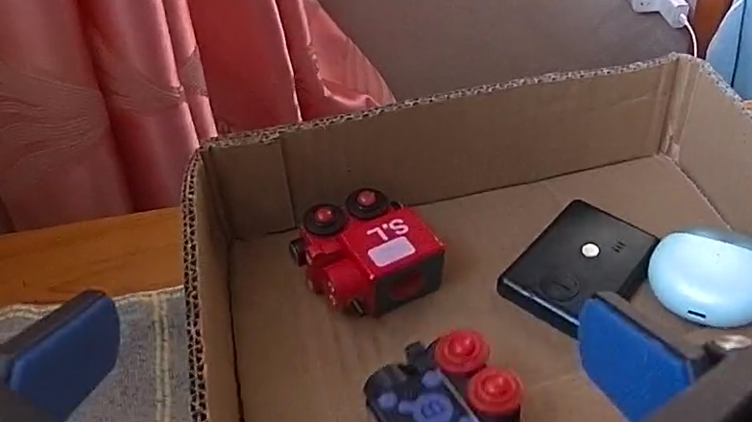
Tell me if the red cube at [365, 253] would slide into a 2 cm opening without touching the sides.
no

What depth does the camera see the red cube at [365, 253] at? Tell me briefly.
It's 29 cm away.

